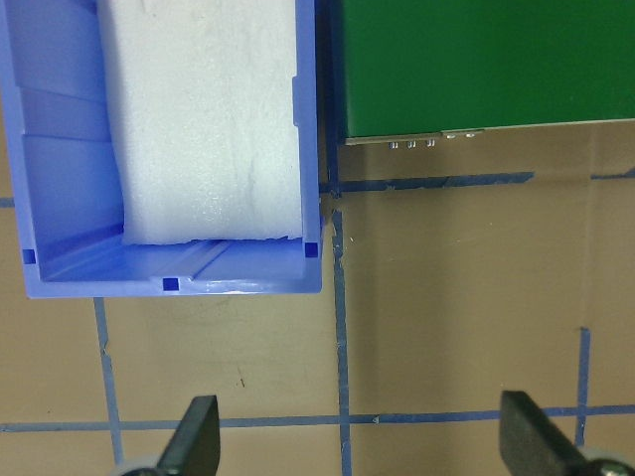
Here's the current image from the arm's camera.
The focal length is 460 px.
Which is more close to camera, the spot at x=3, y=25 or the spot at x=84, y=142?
The spot at x=3, y=25.
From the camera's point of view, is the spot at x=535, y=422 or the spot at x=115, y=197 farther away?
The spot at x=115, y=197.
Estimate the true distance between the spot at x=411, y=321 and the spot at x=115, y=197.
299 millimeters.
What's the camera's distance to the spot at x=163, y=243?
411 millimeters.
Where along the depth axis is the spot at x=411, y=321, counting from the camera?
453 millimeters.
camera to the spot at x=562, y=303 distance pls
446 millimeters.
